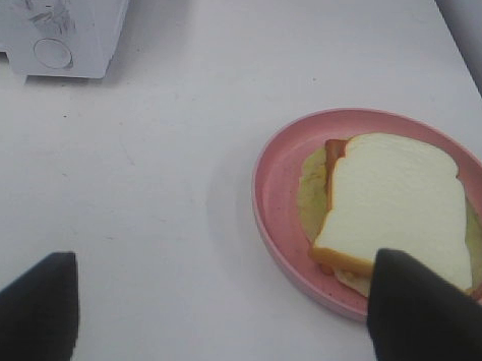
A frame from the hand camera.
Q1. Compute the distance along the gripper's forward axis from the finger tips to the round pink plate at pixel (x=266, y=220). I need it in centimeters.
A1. 27.3 cm

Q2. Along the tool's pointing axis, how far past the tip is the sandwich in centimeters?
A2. 24.6 cm

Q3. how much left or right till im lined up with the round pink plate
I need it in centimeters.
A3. Right 4.1 cm

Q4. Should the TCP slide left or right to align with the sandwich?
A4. Right

